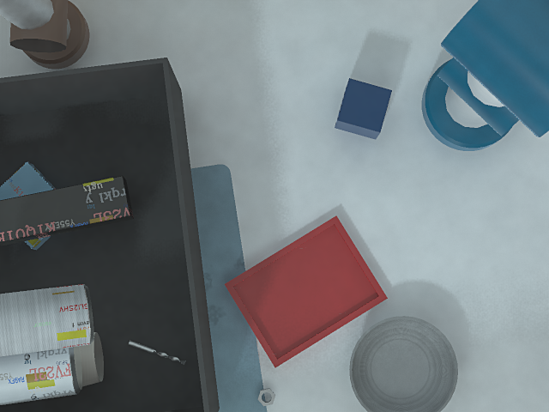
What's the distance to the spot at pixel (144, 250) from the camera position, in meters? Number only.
1.23
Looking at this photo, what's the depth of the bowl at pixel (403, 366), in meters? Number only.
1.22
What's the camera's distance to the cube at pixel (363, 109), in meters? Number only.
1.19
